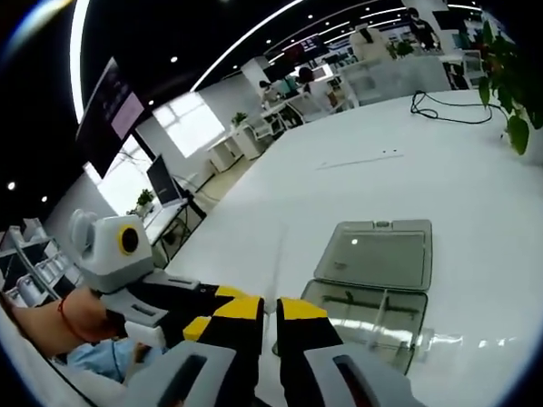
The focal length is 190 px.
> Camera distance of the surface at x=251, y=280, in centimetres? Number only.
36.5
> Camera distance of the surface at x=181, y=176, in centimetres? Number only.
450.3
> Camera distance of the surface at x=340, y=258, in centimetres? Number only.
26.3
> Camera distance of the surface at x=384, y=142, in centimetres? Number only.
48.3
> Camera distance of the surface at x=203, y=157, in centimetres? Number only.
488.9
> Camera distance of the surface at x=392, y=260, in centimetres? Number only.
21.1
